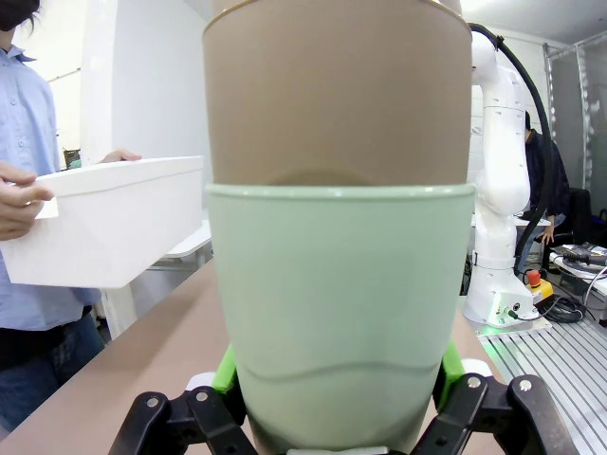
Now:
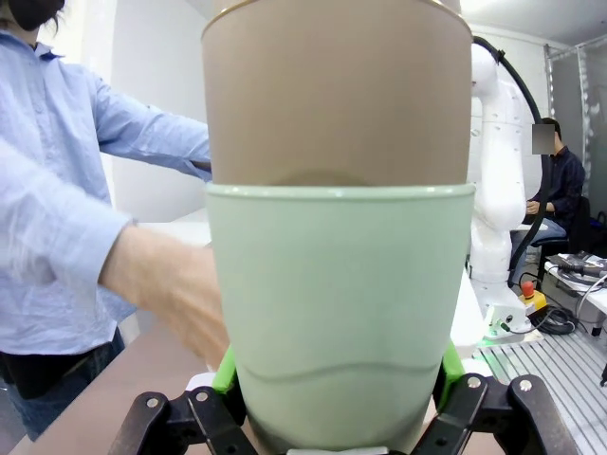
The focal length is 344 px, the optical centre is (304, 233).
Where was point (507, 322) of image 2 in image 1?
[515, 310]
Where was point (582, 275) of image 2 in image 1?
[588, 264]
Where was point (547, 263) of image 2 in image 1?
[552, 254]
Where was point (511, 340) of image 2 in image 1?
[519, 328]
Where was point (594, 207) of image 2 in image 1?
[595, 205]
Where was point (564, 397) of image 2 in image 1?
[577, 383]
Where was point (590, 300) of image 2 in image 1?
[597, 288]
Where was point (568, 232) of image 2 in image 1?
[572, 226]
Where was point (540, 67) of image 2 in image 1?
[539, 67]
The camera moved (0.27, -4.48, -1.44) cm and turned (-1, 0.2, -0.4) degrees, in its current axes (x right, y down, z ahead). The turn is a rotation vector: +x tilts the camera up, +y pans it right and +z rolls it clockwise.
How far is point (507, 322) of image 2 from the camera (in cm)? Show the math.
Match in image 1: (515, 310)
Lens distortion: too large to triangulate
Depth ≈ 78.6 cm
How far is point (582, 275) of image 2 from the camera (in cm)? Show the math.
Match in image 1: (588, 264)
Lens distortion: too large to triangulate
Depth ≈ 85.3 cm
